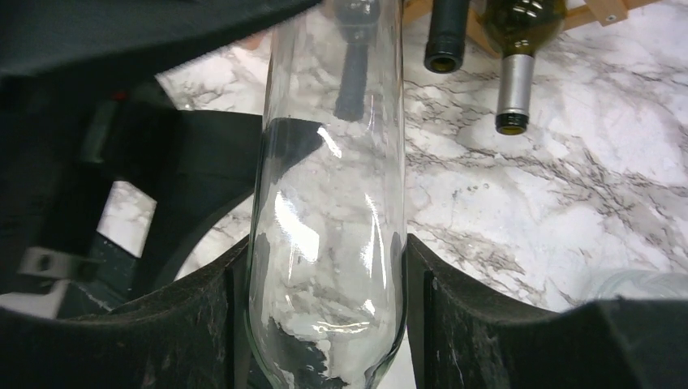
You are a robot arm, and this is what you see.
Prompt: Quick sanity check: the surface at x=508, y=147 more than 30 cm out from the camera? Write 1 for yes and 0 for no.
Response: 1

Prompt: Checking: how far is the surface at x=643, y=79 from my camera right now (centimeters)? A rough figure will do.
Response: about 39 cm

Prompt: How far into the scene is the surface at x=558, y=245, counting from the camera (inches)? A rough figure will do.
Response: about 15 in

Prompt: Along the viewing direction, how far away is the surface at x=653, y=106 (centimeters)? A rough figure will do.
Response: about 39 cm

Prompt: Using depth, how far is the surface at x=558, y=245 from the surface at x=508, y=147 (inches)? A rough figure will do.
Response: about 5 in

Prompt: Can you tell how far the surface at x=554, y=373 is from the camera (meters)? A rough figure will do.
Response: about 0.04 m

